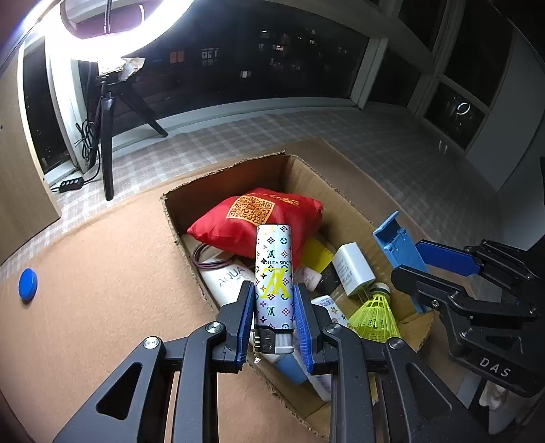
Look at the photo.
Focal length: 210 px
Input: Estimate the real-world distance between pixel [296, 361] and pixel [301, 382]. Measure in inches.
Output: 0.8
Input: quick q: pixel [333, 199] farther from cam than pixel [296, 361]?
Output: yes
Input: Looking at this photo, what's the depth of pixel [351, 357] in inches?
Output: 2.4
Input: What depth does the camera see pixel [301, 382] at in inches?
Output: 5.2
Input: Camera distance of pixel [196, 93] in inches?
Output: 14.9
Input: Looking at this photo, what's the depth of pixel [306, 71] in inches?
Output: 18.9
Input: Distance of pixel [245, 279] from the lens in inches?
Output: 7.3
